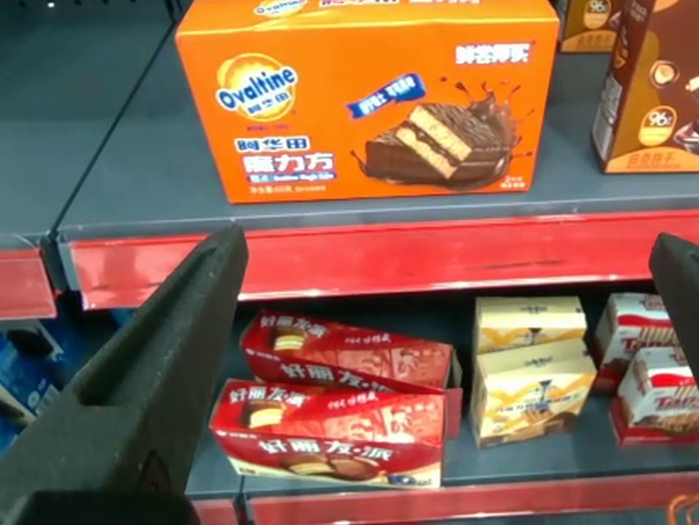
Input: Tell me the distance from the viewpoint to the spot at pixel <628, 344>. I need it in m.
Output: Approximately 0.577 meters.
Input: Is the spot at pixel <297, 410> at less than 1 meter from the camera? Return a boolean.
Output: True
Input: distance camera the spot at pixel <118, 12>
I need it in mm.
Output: Approximately 491 millimeters.
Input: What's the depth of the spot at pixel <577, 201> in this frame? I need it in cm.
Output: Approximately 28.7 centimeters.
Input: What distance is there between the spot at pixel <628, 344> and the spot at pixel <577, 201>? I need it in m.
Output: Approximately 0.372 meters.
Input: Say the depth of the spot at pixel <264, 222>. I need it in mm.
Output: Approximately 298 millimeters.
